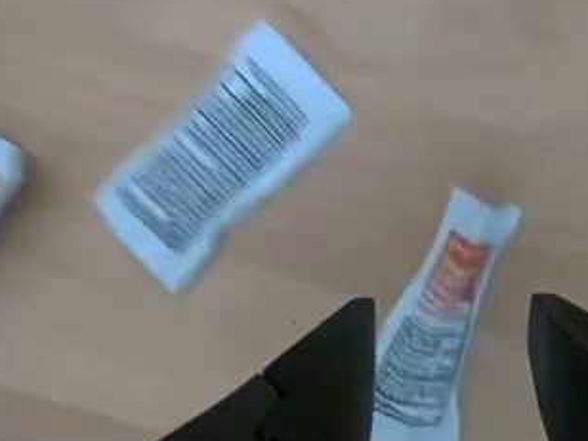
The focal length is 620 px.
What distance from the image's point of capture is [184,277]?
0.157 meters

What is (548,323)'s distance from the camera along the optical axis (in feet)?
0.293

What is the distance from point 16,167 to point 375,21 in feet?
0.312

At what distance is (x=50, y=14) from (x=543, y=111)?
0.121 m

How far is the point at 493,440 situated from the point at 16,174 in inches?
5.24

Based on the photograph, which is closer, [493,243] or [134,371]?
[493,243]

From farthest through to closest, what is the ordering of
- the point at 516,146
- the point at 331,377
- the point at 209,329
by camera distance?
1. the point at 209,329
2. the point at 516,146
3. the point at 331,377

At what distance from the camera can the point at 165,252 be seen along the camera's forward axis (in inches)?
6.21

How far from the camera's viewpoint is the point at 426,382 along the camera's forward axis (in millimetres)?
144

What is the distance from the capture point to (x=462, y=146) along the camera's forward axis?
139 millimetres

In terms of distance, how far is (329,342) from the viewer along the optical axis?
0.277 feet

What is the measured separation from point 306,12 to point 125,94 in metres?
0.049

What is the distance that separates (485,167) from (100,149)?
0.307ft

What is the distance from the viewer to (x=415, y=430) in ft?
0.476

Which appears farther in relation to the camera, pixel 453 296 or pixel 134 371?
pixel 134 371

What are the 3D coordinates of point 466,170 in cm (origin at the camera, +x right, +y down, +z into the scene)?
(4.0, -1.1, 13.9)

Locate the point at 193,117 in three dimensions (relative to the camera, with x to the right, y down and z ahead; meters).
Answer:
(-0.023, -0.025, 0.154)

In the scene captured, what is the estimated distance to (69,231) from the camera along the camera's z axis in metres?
0.163

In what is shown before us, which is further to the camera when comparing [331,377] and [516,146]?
[516,146]

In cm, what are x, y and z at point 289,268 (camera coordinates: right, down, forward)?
(-0.1, 1.1, 15.1)

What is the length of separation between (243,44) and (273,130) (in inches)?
0.85

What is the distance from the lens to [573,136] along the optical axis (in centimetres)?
13.3

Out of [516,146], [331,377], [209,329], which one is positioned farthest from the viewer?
[209,329]
